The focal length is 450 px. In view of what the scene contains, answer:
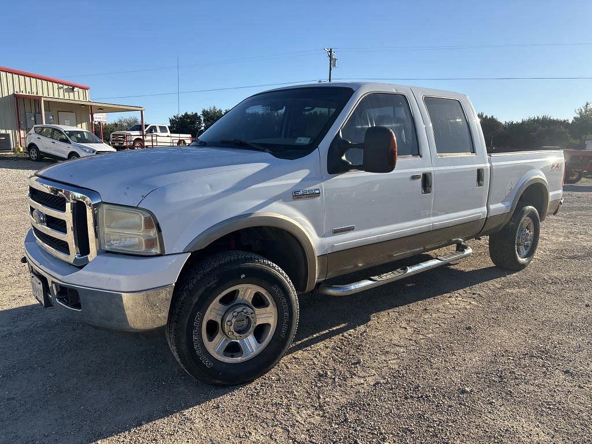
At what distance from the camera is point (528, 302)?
4672 mm

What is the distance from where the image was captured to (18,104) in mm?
26531

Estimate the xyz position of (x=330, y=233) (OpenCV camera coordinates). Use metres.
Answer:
(0.27, 0.09, 3.46)

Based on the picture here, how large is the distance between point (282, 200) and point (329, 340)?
134 cm

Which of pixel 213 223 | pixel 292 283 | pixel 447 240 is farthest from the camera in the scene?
pixel 447 240

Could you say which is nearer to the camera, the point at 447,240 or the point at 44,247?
the point at 44,247

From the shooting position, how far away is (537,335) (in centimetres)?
388

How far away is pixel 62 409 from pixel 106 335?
1.04 meters

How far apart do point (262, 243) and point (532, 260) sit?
459 centimetres

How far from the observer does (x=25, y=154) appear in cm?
2516

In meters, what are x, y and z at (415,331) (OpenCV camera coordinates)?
(1.04, 0.95, 3.94)

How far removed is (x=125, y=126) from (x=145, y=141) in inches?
1227

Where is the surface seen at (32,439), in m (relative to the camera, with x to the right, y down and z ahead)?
(-1.45, 1.19, 2.48)

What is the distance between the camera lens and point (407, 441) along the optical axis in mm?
2506

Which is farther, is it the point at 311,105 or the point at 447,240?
the point at 447,240

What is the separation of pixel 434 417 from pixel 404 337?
110 cm

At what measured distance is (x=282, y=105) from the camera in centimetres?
401

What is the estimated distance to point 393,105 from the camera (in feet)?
13.3

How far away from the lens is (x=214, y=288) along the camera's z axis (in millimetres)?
2775

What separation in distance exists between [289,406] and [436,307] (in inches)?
87.1

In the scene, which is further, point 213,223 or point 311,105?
point 311,105

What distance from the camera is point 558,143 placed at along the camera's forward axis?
33312 millimetres

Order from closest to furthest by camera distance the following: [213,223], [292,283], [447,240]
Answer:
[213,223] → [292,283] → [447,240]
